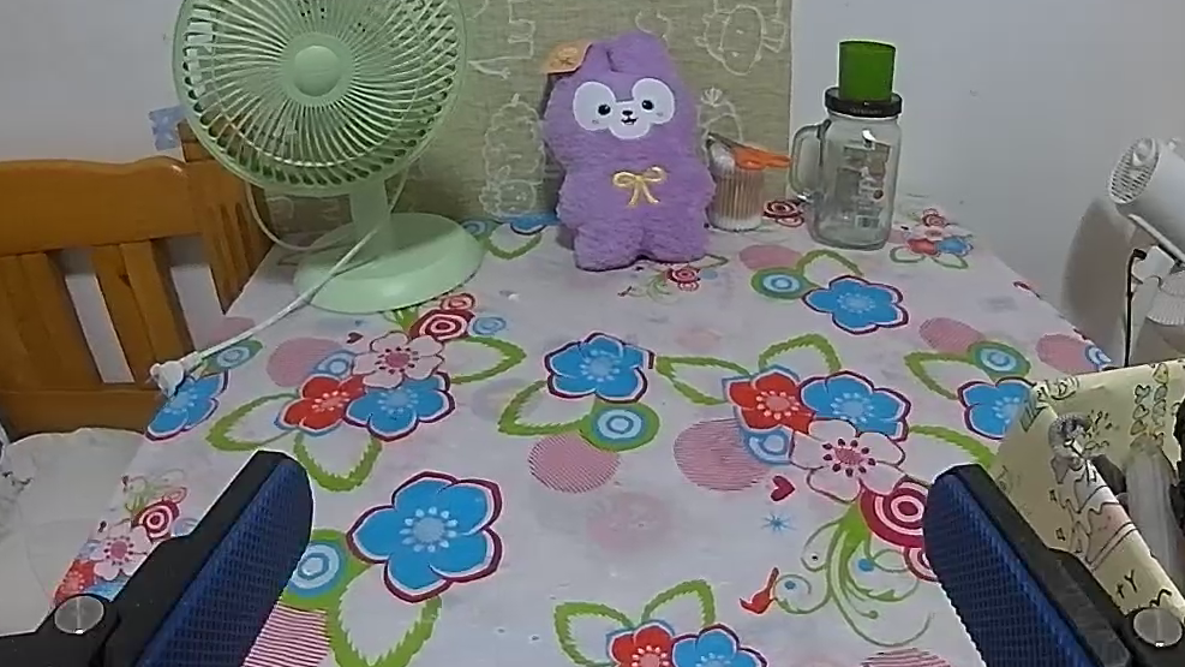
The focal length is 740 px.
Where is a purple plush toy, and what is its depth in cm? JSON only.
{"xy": [621, 131], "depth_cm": 63.3}
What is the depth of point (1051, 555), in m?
0.08
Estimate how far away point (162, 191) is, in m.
0.66
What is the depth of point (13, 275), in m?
0.67
